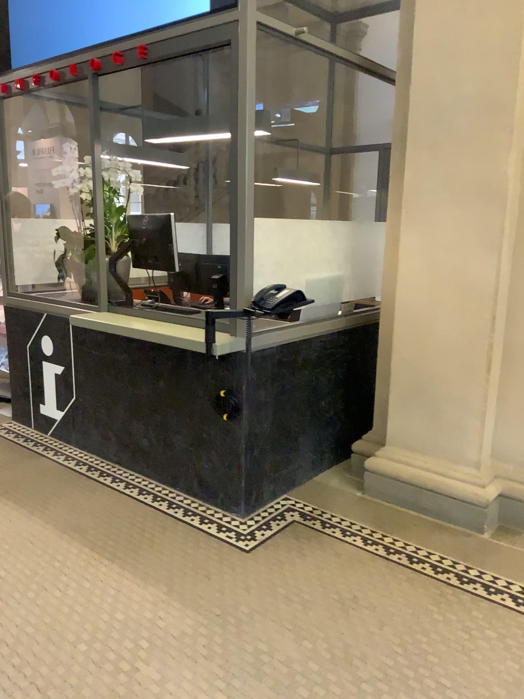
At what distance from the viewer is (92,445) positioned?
154 inches

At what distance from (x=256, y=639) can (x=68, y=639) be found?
0.71 m

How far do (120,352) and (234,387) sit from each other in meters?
0.97

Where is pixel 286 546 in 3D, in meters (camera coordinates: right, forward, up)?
(0.12, 2.87, -0.98)

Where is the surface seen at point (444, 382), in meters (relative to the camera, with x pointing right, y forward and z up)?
(0.97, 3.12, -0.19)

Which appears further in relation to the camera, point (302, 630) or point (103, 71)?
point (103, 71)

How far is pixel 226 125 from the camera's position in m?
3.27

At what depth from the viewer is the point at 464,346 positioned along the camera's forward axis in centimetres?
302

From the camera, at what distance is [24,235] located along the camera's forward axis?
14.5ft

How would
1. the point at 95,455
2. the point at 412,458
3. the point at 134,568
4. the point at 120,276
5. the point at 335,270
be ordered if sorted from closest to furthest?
1. the point at 134,568
2. the point at 412,458
3. the point at 335,270
4. the point at 95,455
5. the point at 120,276

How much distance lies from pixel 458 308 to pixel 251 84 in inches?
59.4

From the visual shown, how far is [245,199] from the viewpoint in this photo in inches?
111

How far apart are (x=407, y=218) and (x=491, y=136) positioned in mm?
576

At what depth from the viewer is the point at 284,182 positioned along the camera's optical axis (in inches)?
143

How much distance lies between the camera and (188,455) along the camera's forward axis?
3.34 meters

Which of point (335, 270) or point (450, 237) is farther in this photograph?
point (335, 270)

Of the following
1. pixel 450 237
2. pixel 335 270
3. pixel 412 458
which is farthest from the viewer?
pixel 335 270

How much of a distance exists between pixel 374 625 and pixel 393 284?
5.75 ft

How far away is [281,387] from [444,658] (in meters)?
1.56

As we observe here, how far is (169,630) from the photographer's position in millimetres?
2248

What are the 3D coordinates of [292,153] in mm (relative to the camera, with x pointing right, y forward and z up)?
(181, 3648, 1220)

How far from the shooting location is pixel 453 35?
284 centimetres

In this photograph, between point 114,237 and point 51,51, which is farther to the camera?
point 114,237
